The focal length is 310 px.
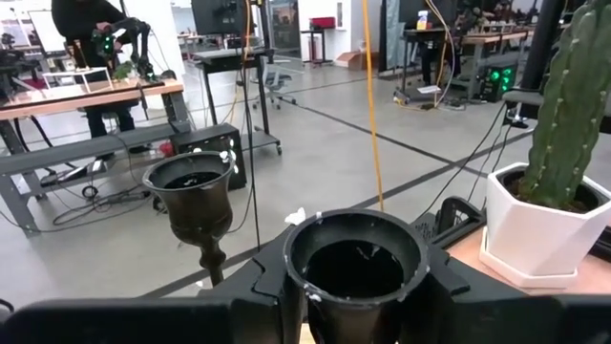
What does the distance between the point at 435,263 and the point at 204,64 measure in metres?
2.818

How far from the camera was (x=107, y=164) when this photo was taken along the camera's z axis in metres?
2.498

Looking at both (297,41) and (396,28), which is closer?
(396,28)

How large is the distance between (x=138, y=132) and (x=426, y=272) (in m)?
2.594

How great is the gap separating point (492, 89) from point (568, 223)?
16.374 feet

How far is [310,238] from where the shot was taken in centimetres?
9.0

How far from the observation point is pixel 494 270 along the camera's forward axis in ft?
1.558

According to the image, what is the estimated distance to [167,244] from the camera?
77.34 inches

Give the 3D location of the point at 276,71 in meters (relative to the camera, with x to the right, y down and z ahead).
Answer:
(-0.491, -1.617, 4.805)

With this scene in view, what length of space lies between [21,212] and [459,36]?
5260mm

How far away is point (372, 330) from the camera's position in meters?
0.072

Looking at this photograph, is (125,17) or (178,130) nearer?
(178,130)

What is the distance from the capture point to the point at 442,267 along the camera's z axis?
6.9 centimetres

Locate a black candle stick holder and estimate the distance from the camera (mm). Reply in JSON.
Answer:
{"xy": [356, 258], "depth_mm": 96}

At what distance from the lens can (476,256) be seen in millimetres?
506

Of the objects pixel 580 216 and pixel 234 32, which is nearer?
pixel 580 216

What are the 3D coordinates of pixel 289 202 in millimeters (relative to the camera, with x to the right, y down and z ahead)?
(-139, 205, 2360)

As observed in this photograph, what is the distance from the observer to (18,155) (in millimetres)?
1949
